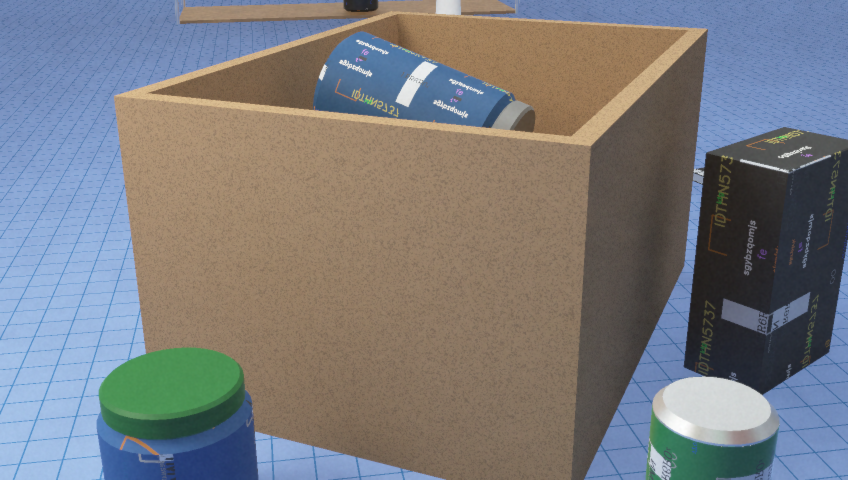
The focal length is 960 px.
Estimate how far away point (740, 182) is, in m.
0.643
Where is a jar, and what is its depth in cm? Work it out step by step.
Position in the image: (177, 418)
Edge pixels: (99, 414), (252, 414)
Apparent span = 252 − 99 = 153 px
Physical span ≈ 7.7 cm
Depth = focal length × physical span / apparent span = 960 × 7.7 / 153 = 48.3 cm
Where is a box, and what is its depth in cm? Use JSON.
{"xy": [768, 257], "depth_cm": 64.1}
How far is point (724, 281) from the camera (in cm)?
67.2
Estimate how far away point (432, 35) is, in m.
0.910
